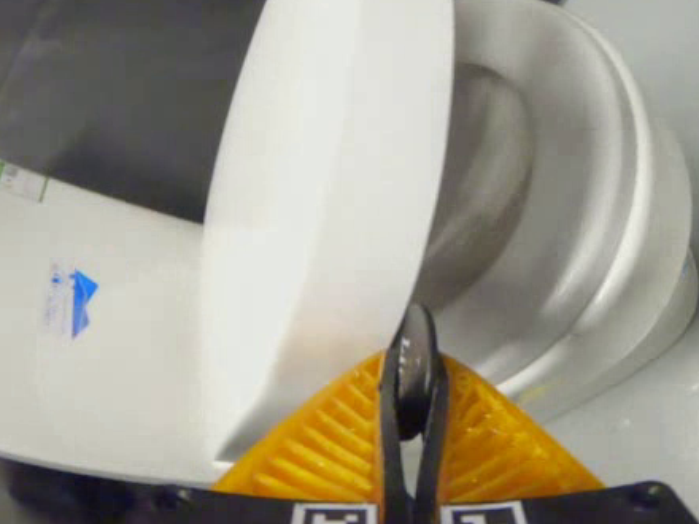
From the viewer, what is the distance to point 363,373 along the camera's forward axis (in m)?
0.136

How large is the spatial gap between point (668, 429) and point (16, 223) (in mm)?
671

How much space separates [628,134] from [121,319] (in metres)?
0.413

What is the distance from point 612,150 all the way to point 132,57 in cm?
60.4

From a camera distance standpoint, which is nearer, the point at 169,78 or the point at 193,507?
the point at 193,507

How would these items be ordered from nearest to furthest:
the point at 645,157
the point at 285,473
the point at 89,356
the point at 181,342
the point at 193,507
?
the point at 193,507 → the point at 285,473 → the point at 645,157 → the point at 89,356 → the point at 181,342

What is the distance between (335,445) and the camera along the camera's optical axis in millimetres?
108

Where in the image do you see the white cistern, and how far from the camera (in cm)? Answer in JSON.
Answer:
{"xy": [54, 310], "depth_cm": 39.3}

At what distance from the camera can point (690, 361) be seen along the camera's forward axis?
1.468 feet

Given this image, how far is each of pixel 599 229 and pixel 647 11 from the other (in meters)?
0.614

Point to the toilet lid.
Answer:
[326, 165]

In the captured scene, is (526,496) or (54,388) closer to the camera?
(526,496)

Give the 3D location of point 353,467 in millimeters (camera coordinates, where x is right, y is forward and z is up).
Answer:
(-1, 101, -49)

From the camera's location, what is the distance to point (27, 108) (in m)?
0.585

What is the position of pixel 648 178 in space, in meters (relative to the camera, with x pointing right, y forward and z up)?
(0.125, 0.190, 0.036)

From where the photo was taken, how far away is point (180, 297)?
1.532ft

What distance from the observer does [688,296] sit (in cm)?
40.9

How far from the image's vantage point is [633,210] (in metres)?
0.194

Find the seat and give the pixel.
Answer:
(571, 184)

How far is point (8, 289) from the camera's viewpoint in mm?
375
